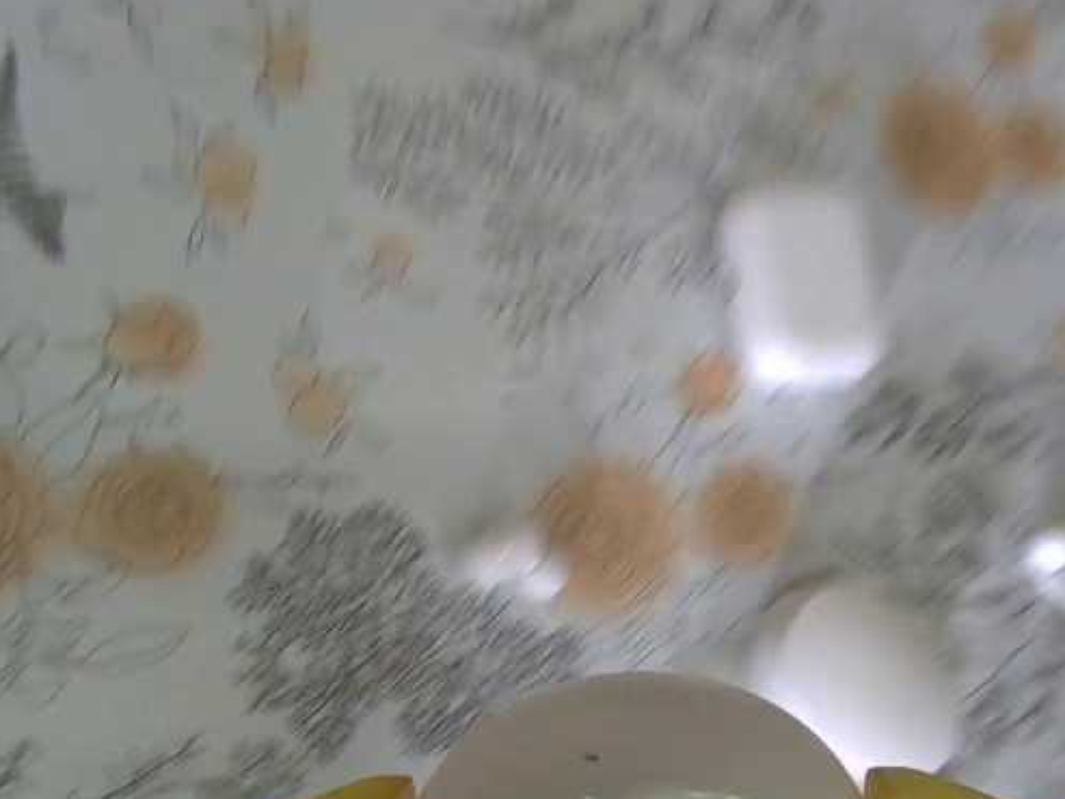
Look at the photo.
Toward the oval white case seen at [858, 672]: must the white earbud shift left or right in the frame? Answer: right
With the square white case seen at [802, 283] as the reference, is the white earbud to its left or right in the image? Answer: left
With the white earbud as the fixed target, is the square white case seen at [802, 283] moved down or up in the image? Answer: down
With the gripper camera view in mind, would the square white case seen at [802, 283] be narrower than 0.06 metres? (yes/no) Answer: yes
